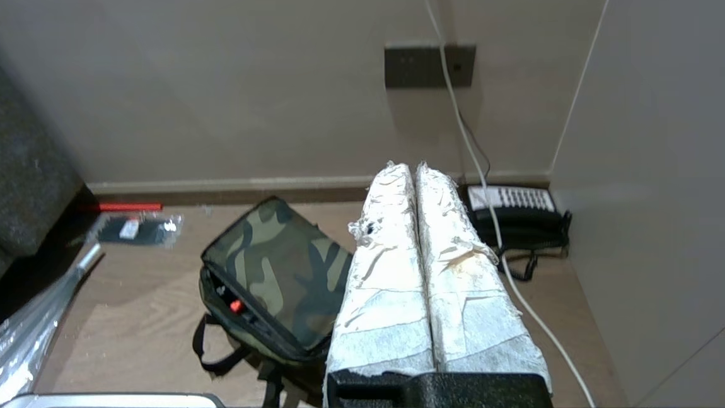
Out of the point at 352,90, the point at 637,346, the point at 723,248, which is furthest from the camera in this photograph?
the point at 352,90

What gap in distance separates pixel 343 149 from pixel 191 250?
439mm

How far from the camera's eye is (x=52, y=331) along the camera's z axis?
2.772ft

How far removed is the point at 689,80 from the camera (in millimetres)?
523

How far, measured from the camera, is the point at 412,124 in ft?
2.983

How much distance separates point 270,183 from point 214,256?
322mm

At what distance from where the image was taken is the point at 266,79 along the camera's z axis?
84.0 centimetres

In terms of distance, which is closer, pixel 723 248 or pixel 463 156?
pixel 723 248

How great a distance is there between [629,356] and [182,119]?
100.6 centimetres

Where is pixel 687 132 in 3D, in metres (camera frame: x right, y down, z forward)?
(0.440, -0.097, 0.529)

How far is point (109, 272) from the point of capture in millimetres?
958

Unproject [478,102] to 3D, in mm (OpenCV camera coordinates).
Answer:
(250, -218, 864)

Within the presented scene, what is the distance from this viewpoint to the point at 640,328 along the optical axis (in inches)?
25.57

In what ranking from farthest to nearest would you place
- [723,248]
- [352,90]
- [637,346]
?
1. [352,90]
2. [637,346]
3. [723,248]

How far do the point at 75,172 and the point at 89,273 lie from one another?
9.85 inches

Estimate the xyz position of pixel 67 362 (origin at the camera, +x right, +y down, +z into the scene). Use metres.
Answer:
(-0.575, 0.309, 0.806)

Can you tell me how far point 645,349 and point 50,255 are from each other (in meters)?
1.268

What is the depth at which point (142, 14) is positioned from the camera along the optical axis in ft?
2.467

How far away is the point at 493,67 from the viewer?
31.63 inches

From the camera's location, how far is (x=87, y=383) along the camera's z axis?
0.774 metres

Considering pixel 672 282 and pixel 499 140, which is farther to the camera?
pixel 499 140

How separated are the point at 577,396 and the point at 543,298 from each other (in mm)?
200
